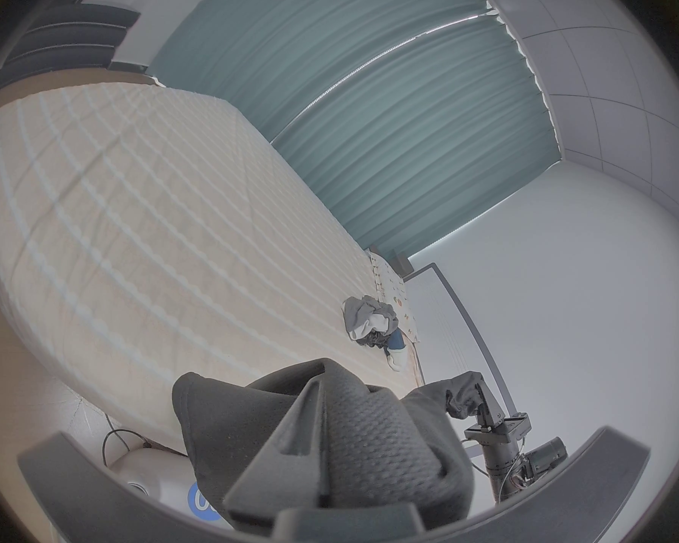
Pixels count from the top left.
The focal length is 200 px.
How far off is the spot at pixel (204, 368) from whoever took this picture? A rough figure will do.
Approximately 25 cm.
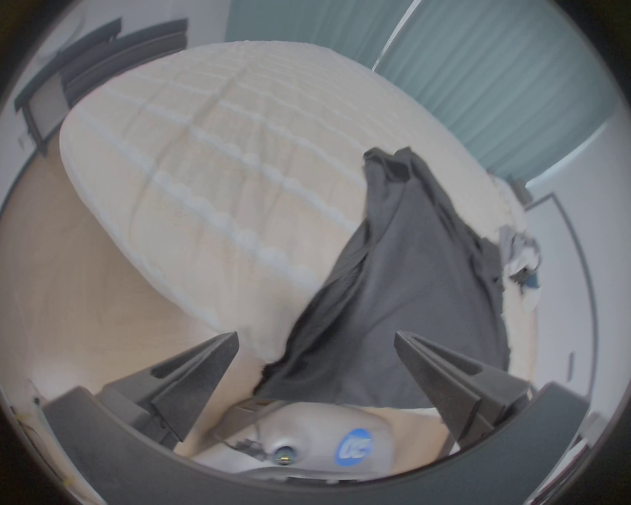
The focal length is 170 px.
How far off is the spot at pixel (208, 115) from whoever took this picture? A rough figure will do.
Approximately 17 cm.
